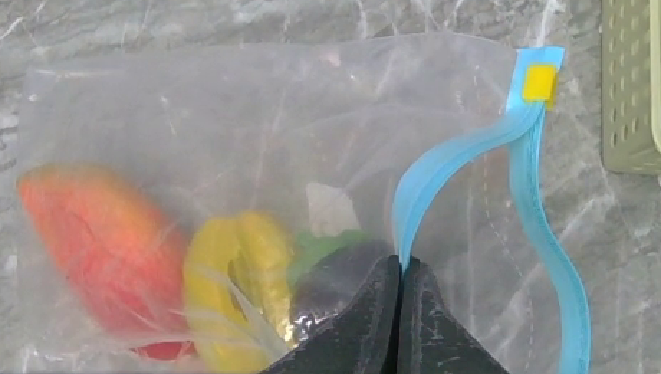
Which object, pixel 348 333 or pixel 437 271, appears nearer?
pixel 348 333

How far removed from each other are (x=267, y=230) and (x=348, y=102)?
0.11m

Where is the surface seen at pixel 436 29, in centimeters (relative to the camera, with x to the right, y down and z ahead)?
(6.6, -9.7, 37.9)

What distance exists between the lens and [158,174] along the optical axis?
0.36m

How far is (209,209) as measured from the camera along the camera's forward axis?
1.178 feet

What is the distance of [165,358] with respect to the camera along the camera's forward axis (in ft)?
1.02

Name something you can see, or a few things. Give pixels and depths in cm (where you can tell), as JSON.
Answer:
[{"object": "clear zip-top bag", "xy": [257, 154]}, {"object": "red-orange fruit", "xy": [105, 255], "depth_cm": 30.7}]

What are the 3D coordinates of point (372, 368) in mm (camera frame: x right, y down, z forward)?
(6, 24, 83)

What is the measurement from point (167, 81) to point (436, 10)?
16.4 cm

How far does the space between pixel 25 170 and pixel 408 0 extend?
0.24 meters

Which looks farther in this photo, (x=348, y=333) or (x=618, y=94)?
(x=618, y=94)

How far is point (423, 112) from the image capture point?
369mm

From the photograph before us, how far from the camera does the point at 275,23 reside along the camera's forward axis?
0.38 meters

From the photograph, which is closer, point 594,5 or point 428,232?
point 428,232

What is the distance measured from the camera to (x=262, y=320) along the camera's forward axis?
0.28 m

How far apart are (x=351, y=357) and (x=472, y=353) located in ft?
0.06

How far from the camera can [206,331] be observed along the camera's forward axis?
0.973 ft

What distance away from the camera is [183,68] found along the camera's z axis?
0.38 meters
